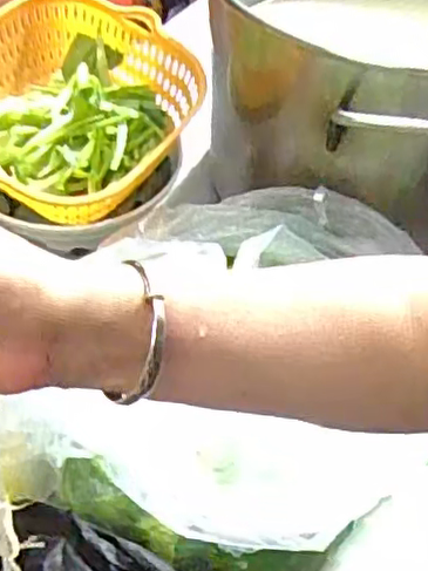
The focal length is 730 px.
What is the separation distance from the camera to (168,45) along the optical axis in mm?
673

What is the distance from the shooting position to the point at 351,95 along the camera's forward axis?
54.8 cm

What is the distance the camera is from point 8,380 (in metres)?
0.292

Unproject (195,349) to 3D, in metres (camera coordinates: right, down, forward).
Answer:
(-0.008, 0.028, 0.312)

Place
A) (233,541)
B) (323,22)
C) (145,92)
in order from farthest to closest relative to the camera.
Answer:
(323,22), (145,92), (233,541)

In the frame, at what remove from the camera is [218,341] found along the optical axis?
314 millimetres

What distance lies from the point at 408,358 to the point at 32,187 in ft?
1.285

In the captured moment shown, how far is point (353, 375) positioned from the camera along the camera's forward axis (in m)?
0.345

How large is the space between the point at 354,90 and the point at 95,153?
9.13 inches

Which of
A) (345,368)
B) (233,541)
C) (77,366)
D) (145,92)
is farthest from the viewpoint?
(145,92)

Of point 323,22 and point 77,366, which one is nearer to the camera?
point 77,366

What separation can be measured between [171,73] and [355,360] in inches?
17.11

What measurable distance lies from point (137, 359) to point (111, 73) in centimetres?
48.8

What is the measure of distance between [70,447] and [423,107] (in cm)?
35.0

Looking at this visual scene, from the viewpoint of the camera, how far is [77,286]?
29.0 cm

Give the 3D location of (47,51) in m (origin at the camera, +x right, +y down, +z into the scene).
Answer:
(-0.169, -0.238, 0.731)

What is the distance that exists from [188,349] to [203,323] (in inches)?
0.54

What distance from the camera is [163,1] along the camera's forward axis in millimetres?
2468

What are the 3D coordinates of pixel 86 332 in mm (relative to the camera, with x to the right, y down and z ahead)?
(-51, 19, 287)

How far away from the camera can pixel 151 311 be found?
295 mm

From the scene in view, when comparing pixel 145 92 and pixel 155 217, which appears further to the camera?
pixel 145 92

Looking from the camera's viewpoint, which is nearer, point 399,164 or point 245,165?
point 399,164

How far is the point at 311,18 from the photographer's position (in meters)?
0.865
